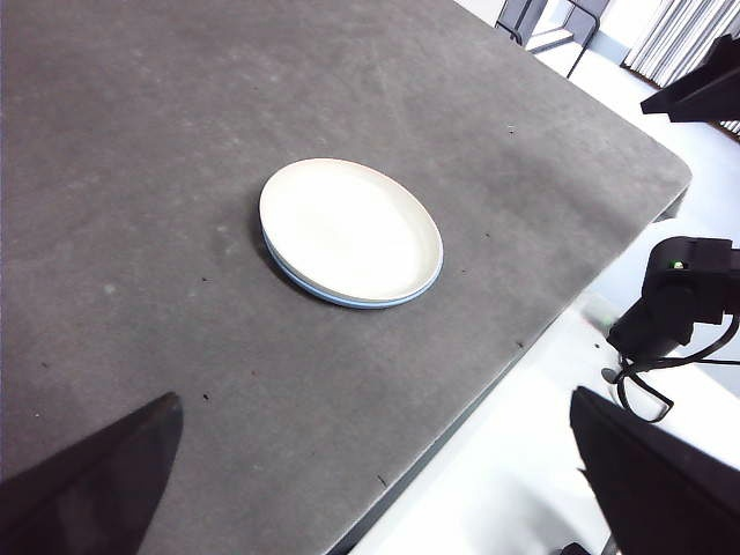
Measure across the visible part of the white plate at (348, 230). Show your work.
Actual size ~ 20.5 cm
Opposite edges: (263, 192), (439, 271)
Apparent size = sqrt((439 - 263)**2 + (271 - 192)**2) = 193 px
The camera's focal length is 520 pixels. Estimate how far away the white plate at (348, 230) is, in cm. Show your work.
Depth = focal length * actual size / apparent size = 520 * 20.5 / 193 = 55.2 cm
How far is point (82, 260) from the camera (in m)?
0.477
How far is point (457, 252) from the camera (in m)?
0.629
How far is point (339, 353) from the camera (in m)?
0.493
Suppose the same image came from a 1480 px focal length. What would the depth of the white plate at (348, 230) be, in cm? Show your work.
Depth = focal length * actual size / apparent size = 1480 * 20.5 / 193 = 157.2 cm
